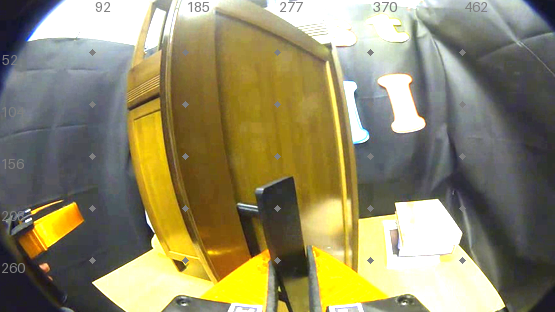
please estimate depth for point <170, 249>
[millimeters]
173 mm
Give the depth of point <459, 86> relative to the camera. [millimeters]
207 mm
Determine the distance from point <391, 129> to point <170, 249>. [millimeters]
361 mm
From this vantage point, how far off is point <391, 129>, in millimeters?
293 mm
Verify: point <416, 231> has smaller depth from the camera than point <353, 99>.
Yes
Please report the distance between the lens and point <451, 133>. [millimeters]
245 mm
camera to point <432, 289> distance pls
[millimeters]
94 mm
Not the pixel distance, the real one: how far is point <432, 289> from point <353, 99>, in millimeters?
311 mm
